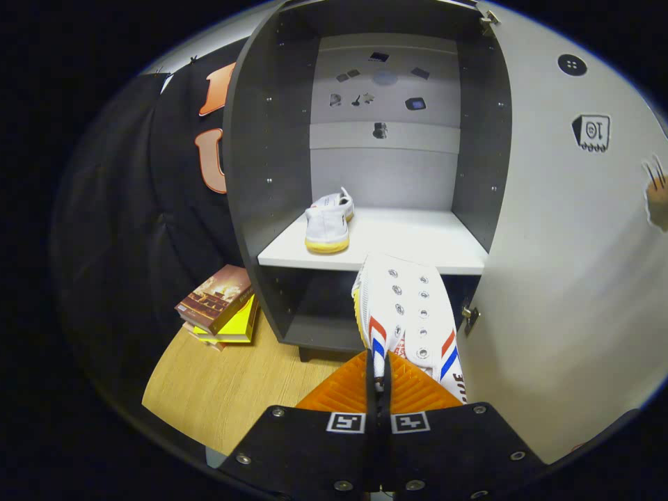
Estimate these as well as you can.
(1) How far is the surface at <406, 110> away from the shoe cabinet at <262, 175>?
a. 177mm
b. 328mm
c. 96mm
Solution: b
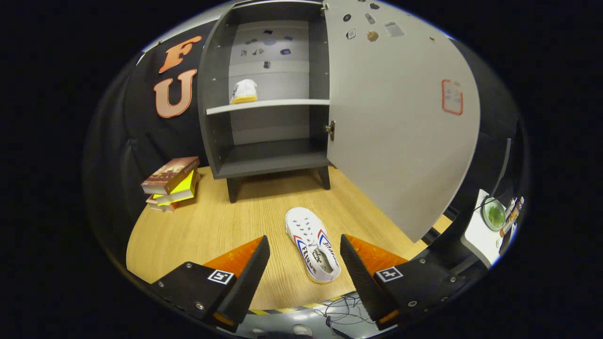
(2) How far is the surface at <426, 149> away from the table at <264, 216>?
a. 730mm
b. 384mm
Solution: b
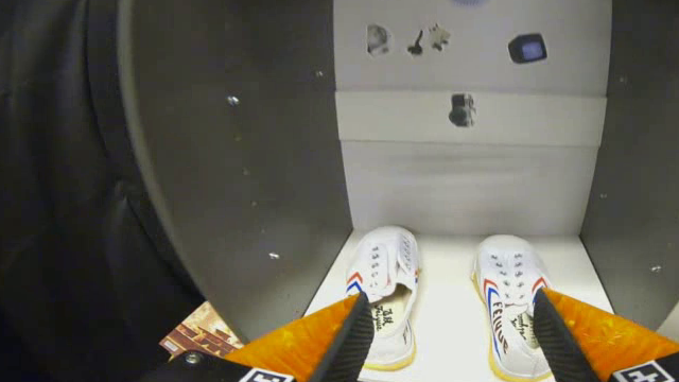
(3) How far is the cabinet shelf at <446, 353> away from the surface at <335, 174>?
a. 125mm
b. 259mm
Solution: b
